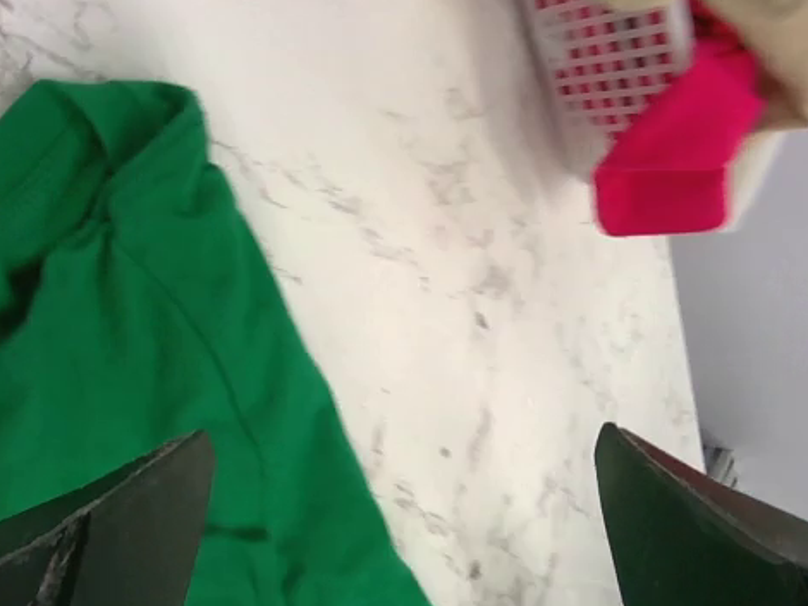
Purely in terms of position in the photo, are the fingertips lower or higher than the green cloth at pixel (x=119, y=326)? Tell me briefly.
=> The fingertips are lower in the photo.
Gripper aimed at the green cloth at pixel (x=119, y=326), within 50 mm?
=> No.
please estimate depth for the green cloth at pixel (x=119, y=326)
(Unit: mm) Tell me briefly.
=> 222 mm.
